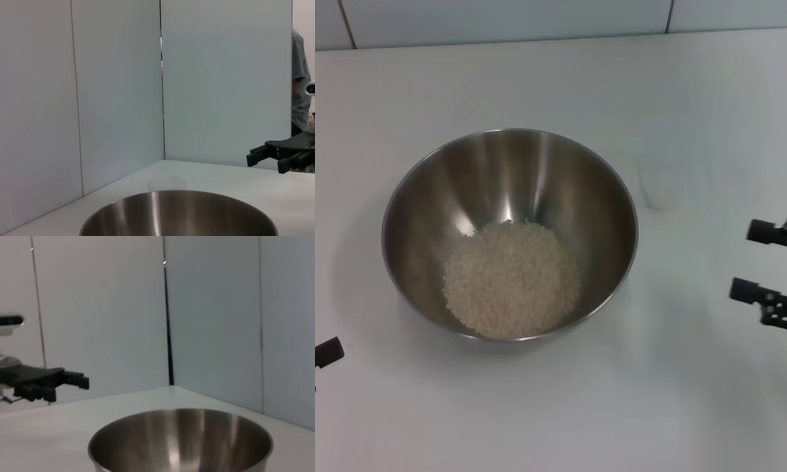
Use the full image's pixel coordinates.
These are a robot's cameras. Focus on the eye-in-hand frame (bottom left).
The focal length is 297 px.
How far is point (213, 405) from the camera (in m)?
0.816
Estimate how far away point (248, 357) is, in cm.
73.7
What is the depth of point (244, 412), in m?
0.742
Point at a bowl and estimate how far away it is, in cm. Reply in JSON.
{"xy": [182, 437], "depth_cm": 46.4}
